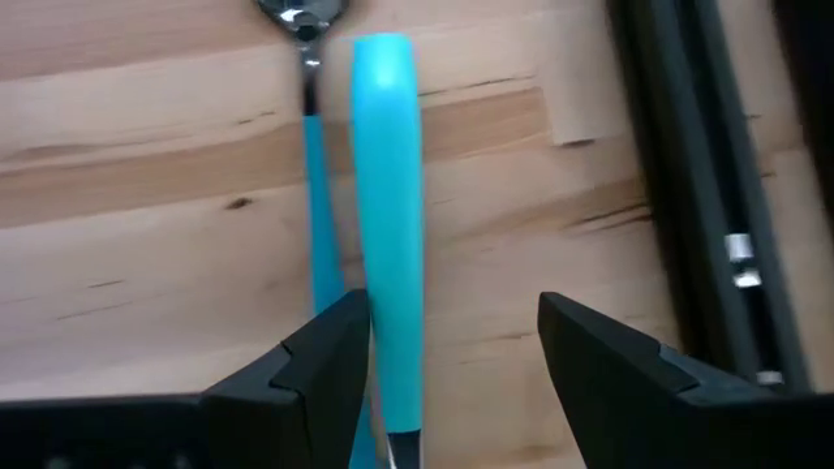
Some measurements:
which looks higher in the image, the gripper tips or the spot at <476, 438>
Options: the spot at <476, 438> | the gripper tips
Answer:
the gripper tips
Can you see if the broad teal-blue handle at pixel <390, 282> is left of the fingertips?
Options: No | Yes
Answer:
Yes
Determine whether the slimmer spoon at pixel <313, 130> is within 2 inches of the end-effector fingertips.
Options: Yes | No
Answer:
No
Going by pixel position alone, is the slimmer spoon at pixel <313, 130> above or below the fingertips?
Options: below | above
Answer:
above
